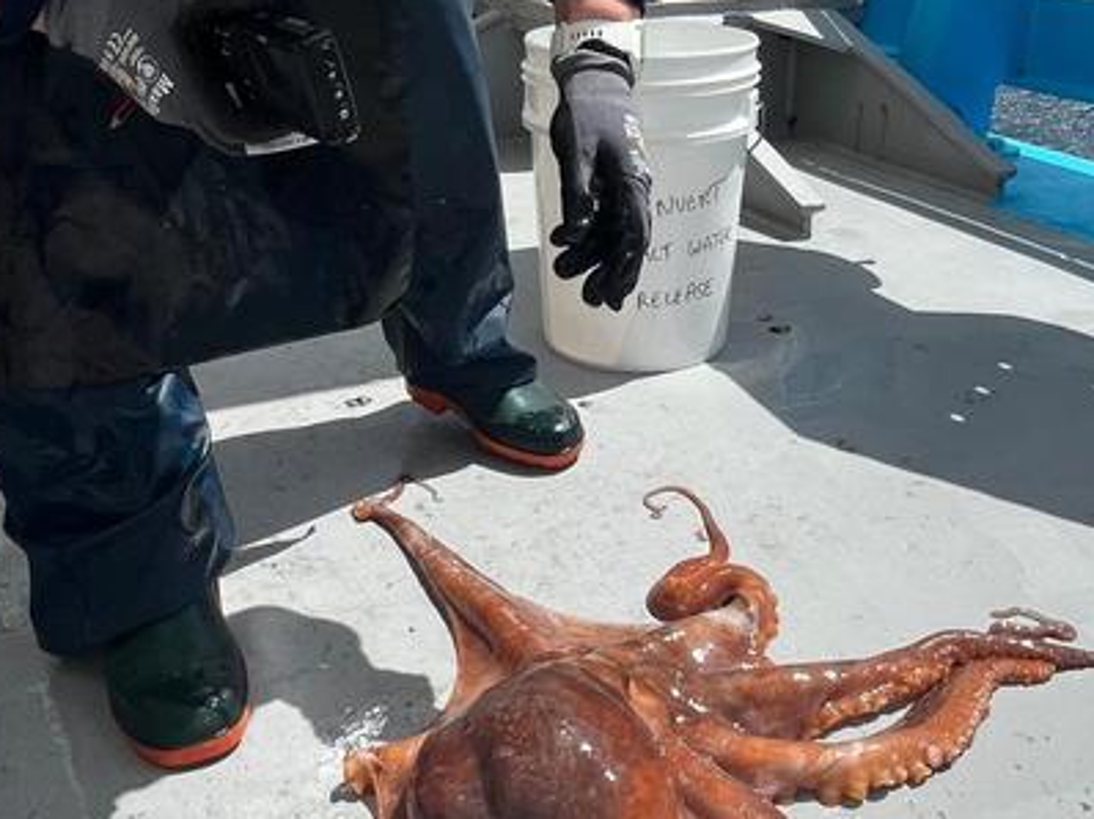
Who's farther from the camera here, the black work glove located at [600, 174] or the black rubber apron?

The black work glove

